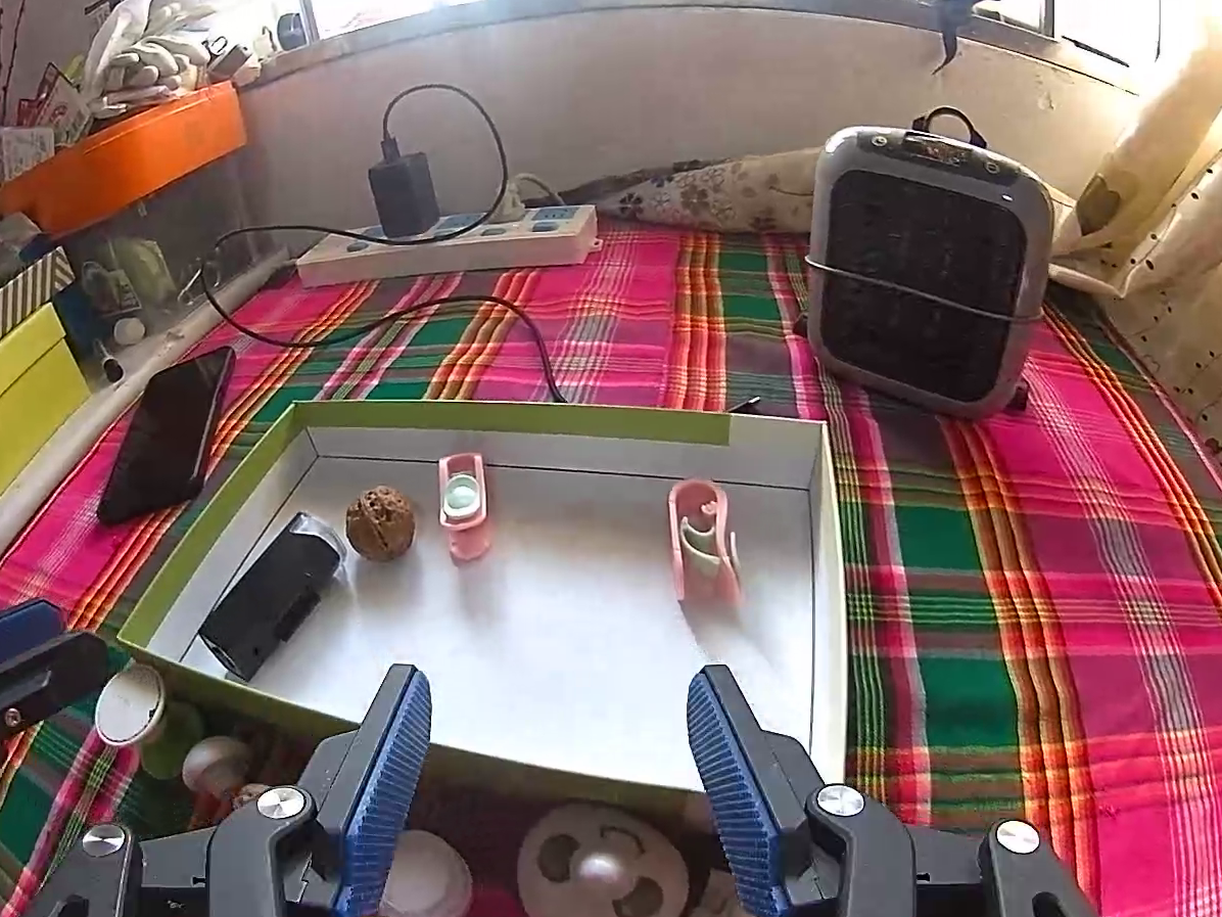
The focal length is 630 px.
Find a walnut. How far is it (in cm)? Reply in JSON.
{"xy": [380, 524], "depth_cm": 23.4}
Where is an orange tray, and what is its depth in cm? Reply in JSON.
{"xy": [130, 154], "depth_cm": 37.5}
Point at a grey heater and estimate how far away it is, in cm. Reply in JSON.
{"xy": [927, 287], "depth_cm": 23.2}
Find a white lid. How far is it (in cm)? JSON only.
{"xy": [132, 706], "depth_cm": 17.5}
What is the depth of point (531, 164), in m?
0.509
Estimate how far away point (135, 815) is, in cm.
17.6
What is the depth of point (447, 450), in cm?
27.9
